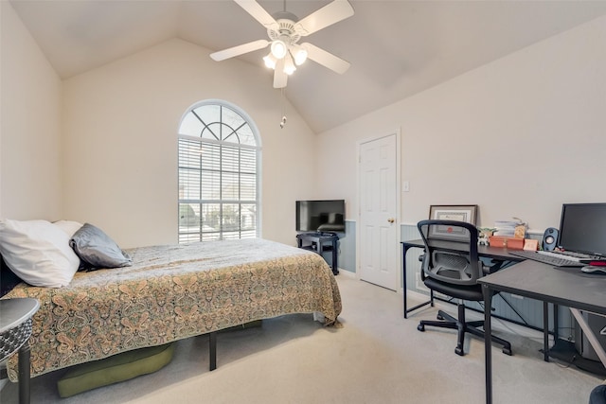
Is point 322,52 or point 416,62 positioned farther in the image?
point 416,62

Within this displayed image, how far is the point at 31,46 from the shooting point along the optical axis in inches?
79.4

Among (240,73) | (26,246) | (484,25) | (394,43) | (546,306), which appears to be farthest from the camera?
(240,73)

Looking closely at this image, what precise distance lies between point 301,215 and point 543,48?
134 inches

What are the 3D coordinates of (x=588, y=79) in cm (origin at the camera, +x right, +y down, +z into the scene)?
(215, -93, 186)

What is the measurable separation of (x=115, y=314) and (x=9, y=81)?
1.79m

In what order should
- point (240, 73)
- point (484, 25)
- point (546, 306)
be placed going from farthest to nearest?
point (240, 73)
point (484, 25)
point (546, 306)

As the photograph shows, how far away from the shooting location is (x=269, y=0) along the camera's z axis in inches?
102

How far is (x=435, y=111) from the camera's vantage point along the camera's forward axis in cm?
284

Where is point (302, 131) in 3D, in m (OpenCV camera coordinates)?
(-0.01, -1.30, 4.52)

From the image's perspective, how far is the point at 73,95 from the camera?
2.77 meters

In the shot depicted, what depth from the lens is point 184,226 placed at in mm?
3531

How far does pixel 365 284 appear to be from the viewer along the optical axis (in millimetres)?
3598

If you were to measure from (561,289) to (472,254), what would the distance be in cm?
75

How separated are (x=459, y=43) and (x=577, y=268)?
2105mm

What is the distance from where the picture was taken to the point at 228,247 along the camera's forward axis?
2693 mm

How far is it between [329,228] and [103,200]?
120 inches

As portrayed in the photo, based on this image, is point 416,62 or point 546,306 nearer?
point 546,306

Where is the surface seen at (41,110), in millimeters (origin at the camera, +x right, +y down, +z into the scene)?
(-2347, -823, 2211)

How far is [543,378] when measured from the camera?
1605mm

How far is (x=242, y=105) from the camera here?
389cm

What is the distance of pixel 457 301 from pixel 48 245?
3.46 m
